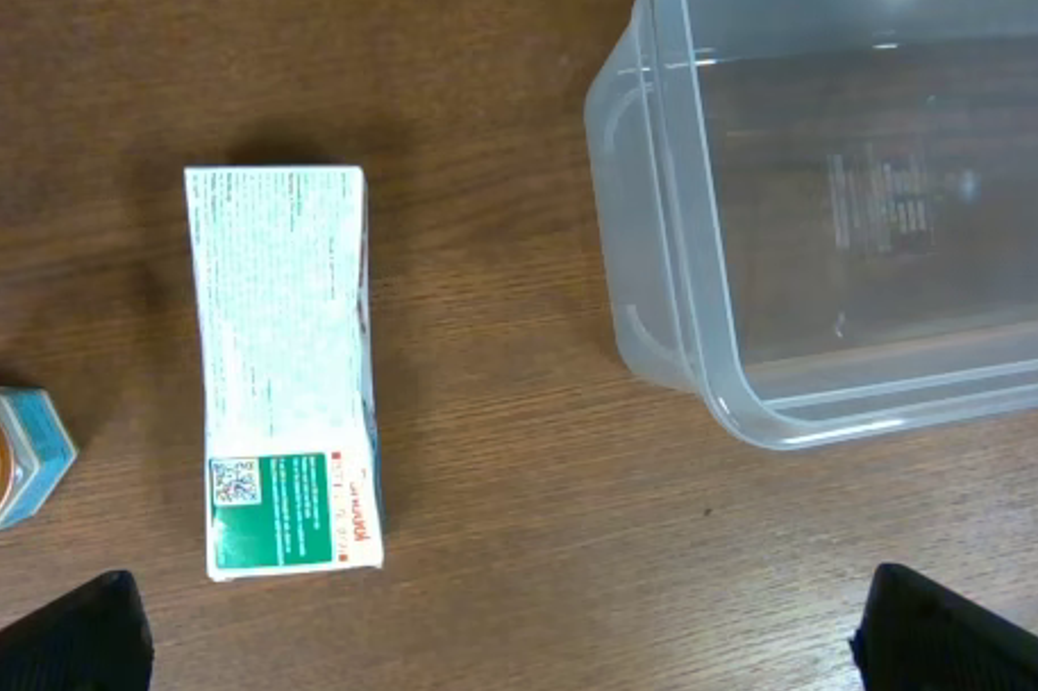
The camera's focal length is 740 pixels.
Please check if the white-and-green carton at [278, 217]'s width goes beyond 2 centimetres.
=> Yes.
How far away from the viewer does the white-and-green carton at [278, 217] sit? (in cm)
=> 21.3
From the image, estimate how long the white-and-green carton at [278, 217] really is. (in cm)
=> 11.7
